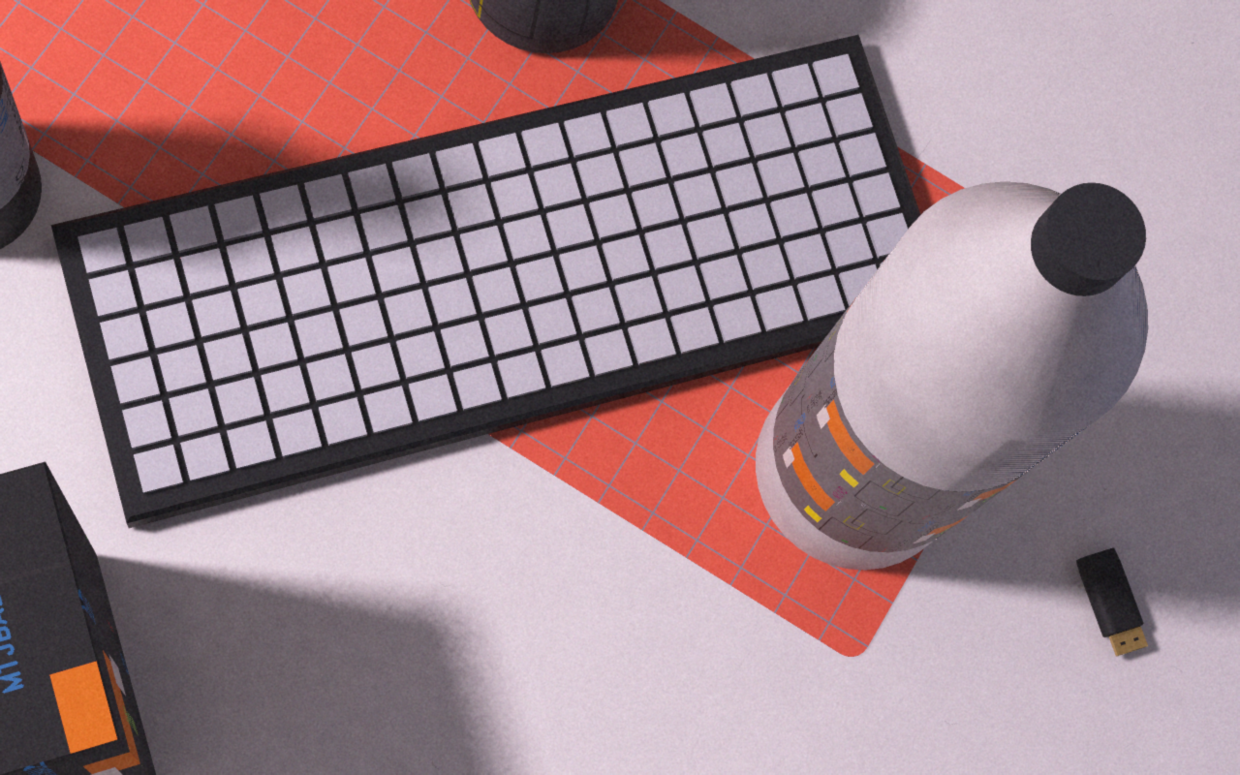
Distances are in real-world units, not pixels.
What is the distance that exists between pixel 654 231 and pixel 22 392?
0.887 ft

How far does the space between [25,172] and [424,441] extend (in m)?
0.193

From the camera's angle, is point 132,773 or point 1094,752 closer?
point 132,773

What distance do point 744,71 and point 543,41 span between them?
0.291 feet

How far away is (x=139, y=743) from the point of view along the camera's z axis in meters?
0.830

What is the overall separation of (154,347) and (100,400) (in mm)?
31

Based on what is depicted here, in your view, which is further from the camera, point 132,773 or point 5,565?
point 132,773

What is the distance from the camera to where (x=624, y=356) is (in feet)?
3.061

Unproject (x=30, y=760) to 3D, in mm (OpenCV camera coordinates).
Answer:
(-189, 119, 716)

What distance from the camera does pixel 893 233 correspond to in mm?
962

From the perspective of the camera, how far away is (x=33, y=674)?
72.3 cm

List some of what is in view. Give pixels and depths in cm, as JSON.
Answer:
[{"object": "keyboard", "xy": [480, 276], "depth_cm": 93.4}]

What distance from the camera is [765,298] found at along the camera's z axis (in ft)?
3.107

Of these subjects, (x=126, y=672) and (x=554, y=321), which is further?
(x=554, y=321)

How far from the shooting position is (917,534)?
867mm

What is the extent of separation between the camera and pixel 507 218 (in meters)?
0.945

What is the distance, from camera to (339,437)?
909 millimetres

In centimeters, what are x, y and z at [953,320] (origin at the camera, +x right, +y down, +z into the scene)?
(10.4, -2.1, 69.8)
